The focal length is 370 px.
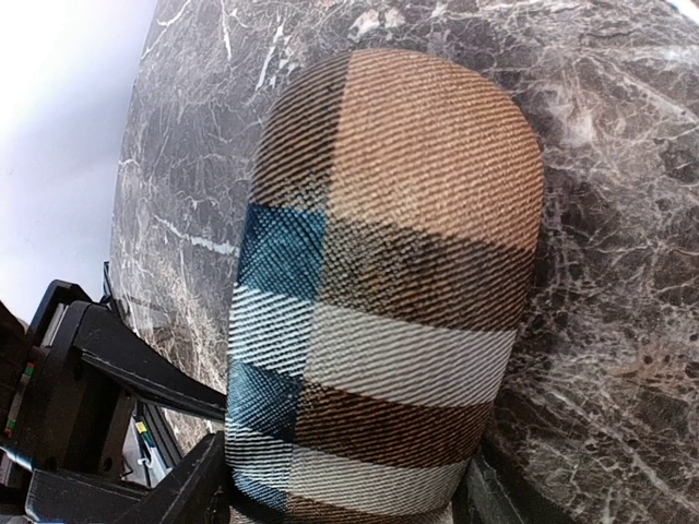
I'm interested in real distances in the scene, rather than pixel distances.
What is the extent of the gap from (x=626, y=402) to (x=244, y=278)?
0.304ft

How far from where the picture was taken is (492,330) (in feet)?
0.22

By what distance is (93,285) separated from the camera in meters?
0.57

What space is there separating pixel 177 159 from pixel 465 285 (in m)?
0.28

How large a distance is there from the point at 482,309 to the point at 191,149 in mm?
249

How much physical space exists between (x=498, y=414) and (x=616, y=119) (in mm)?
83

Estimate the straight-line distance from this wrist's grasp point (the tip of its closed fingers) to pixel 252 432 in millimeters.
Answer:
30

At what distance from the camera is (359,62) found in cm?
6.3

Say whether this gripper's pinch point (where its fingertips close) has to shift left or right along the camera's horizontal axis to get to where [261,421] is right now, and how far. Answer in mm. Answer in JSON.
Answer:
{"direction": "left", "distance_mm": 17}

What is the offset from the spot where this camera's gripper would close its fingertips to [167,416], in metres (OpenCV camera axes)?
(-0.165, 0.095, 0.219)

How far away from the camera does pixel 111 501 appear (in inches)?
3.54

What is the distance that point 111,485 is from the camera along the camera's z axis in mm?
94

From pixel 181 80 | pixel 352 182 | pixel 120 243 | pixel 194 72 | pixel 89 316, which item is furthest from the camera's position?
pixel 120 243

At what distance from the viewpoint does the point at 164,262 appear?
0.30 m

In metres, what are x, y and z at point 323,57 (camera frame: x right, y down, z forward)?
(-0.007, -0.088, 0.144)

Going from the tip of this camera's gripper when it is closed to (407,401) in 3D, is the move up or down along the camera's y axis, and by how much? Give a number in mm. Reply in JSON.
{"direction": "up", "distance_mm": 25}

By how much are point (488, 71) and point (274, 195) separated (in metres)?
0.07

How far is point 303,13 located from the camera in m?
0.16

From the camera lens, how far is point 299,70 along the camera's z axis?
0.16 metres

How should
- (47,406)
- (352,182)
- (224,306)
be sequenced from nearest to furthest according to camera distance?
(352,182)
(47,406)
(224,306)

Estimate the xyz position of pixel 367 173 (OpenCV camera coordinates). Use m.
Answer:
(0.005, -0.015, 0.062)

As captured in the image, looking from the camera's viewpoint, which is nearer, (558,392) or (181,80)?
(558,392)

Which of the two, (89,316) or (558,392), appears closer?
(558,392)

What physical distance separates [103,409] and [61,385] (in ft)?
0.13

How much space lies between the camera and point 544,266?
8.4 centimetres

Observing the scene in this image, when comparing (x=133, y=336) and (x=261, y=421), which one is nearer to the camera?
(x=261, y=421)

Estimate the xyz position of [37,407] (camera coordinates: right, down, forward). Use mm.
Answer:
(-108, 52, 97)
